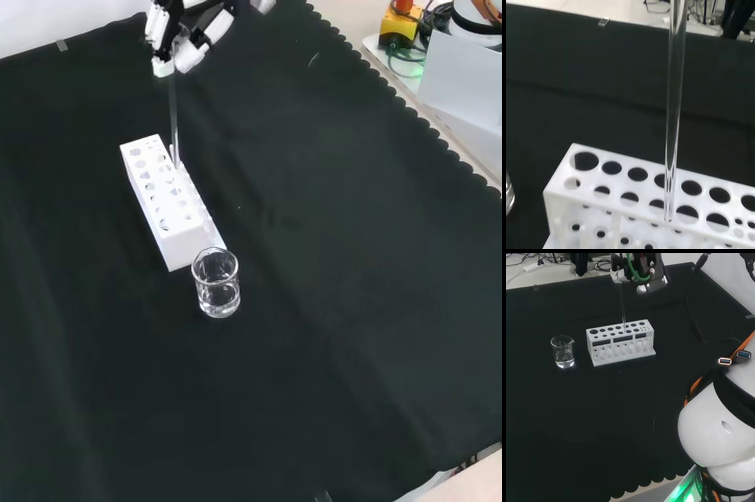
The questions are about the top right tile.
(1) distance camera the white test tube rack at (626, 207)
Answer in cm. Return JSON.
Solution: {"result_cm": 29.9}
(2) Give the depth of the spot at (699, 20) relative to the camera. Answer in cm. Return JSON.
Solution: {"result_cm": 265.8}
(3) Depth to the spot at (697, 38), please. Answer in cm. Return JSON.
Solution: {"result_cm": 77.2}
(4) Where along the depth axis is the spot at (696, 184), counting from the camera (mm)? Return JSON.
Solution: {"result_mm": 331}
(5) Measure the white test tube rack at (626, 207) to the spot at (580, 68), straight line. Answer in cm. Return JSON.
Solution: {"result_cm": 40.1}
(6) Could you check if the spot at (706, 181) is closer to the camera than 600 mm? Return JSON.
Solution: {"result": true}
